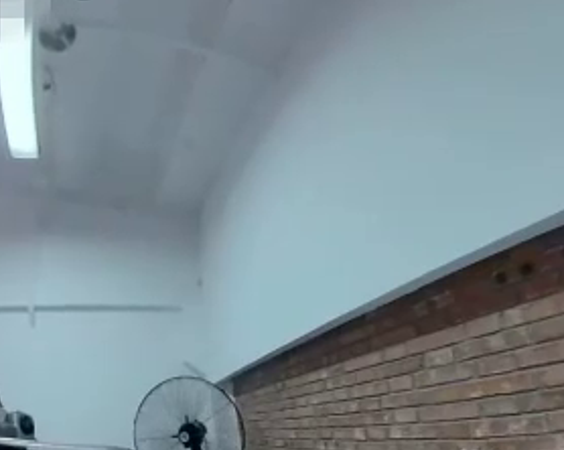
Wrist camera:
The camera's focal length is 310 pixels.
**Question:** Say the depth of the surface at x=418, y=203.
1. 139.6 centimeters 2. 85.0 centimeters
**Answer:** 2

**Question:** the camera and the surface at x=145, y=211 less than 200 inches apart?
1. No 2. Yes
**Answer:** 2

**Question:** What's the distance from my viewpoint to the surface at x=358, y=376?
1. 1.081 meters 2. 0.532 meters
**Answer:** 1

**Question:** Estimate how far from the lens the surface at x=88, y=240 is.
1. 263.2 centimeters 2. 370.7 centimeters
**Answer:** 1

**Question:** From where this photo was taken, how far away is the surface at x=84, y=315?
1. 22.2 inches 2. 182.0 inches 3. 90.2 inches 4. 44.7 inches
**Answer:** 3

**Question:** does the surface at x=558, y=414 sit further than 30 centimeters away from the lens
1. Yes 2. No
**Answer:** 1

